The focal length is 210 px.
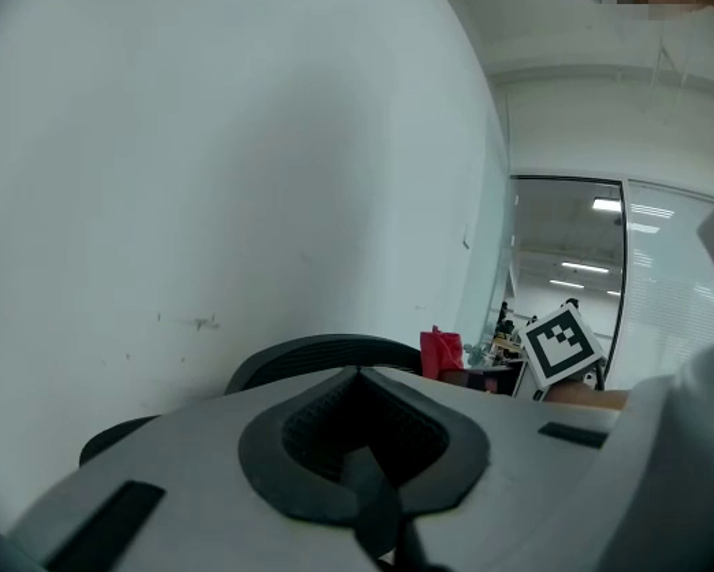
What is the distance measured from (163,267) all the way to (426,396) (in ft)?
0.81

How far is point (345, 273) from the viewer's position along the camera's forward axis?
1.118 ft

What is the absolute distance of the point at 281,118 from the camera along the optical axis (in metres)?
0.20

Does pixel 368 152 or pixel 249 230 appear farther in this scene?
pixel 368 152

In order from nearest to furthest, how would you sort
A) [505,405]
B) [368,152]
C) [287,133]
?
[505,405], [287,133], [368,152]

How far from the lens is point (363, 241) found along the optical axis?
353mm

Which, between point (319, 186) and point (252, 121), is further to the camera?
point (319, 186)

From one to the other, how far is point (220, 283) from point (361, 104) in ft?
1.18

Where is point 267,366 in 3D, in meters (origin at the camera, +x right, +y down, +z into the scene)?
(-0.069, 0.063, 0.150)

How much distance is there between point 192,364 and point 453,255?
2.413 feet

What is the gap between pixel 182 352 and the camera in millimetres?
190

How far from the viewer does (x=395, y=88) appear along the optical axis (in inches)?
12.77

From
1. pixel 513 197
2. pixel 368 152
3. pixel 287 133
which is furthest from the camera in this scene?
pixel 513 197

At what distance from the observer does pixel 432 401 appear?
7.5 centimetres

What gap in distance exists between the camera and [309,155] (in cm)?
24.7

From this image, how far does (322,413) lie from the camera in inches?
3.25

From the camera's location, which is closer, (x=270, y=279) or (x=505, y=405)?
(x=505, y=405)

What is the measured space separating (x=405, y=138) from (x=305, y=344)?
0.45 m

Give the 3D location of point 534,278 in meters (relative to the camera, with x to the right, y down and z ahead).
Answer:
(5.678, -0.126, 5.460)

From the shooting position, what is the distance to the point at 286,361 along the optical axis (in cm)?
16.6

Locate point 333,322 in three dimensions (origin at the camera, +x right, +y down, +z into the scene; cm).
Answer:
(-4.0, 6.1, 34.5)

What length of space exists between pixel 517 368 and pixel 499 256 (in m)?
1.24

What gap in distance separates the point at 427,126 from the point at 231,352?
63.1cm
